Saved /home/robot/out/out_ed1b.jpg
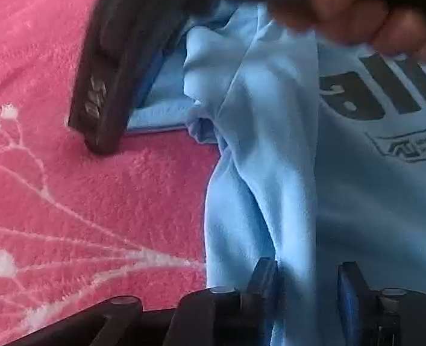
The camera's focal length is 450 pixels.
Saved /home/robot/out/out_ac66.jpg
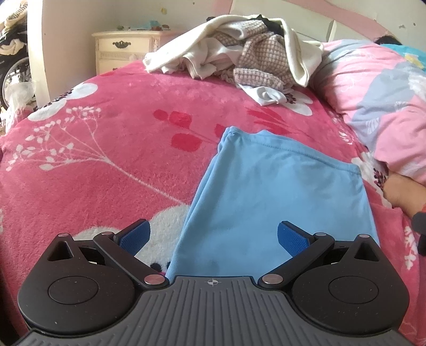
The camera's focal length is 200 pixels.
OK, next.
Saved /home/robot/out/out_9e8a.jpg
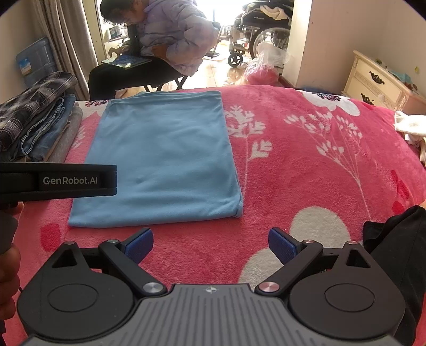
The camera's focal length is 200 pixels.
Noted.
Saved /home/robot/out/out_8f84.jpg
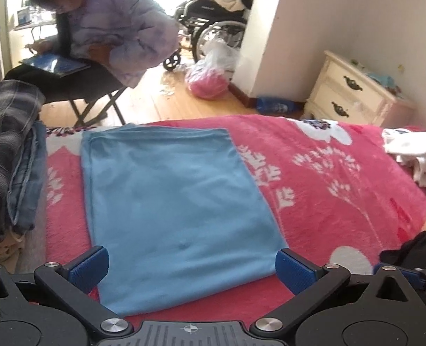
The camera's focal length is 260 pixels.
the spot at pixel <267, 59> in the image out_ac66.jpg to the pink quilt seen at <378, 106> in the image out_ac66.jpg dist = 33.1 cm.
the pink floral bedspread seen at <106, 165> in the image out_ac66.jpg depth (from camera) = 22.4 cm.
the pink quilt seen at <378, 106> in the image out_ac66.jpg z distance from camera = 35.0 cm.
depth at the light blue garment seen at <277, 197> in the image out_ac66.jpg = 22.6 cm.
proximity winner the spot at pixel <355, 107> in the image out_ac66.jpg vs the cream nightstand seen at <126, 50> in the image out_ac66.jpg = The spot at pixel <355, 107> in the image out_ac66.jpg.
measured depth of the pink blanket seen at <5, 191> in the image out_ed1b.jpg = 21.9 cm.
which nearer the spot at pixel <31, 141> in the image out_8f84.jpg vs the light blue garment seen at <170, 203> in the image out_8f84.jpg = The spot at pixel <31, 141> in the image out_8f84.jpg.
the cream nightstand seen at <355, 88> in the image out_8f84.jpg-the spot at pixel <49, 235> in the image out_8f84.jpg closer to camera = The spot at pixel <49, 235> in the image out_8f84.jpg.
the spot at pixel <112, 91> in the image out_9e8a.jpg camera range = 75.6 cm.
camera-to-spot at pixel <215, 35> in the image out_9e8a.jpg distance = 63.6 cm.
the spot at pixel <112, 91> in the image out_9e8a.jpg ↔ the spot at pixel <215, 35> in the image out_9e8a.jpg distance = 52.1 cm.
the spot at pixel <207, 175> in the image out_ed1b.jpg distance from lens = 20.9 cm.
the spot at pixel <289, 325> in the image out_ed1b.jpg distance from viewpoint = 13.2 cm.
